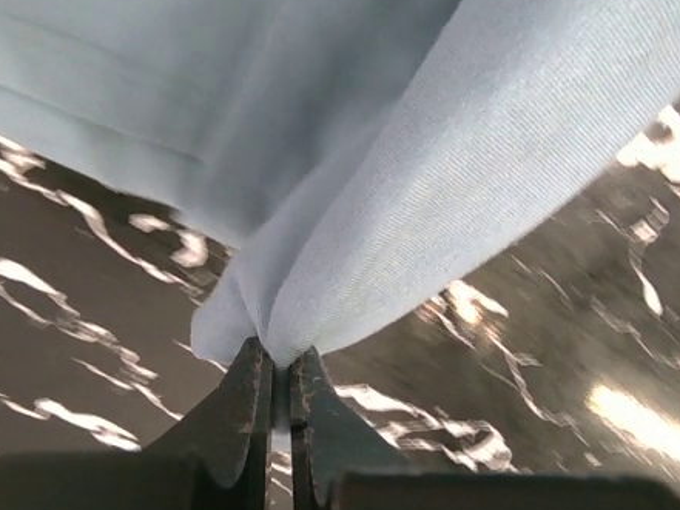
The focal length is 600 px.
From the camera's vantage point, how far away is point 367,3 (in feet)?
0.677

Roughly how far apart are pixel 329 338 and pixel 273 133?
10.5cm

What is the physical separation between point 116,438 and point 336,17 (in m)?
0.217

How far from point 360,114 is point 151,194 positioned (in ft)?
0.301

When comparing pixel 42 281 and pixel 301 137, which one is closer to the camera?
pixel 301 137

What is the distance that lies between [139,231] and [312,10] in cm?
11.2

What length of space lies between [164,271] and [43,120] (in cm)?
7.7

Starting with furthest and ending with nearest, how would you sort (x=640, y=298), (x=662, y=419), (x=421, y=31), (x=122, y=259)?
1. (x=662, y=419)
2. (x=640, y=298)
3. (x=122, y=259)
4. (x=421, y=31)

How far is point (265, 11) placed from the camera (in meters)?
0.218

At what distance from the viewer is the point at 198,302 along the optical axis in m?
0.261

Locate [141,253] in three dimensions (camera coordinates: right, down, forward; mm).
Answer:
(-85, -1, 251)

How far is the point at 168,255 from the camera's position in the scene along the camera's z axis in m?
0.252

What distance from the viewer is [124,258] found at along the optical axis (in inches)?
9.89

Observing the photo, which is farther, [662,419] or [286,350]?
[662,419]

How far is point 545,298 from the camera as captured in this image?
10.67 inches

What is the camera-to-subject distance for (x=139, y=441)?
0.082 meters

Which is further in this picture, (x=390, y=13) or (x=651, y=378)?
(x=651, y=378)

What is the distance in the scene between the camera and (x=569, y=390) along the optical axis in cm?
29.0

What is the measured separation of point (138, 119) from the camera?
23.0 centimetres

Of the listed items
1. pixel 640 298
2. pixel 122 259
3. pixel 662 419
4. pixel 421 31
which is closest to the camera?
pixel 421 31

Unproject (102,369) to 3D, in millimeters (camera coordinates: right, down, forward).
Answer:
(-111, 53, 270)

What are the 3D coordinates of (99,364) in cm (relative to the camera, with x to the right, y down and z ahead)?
(-11.2, 5.1, 26.9)
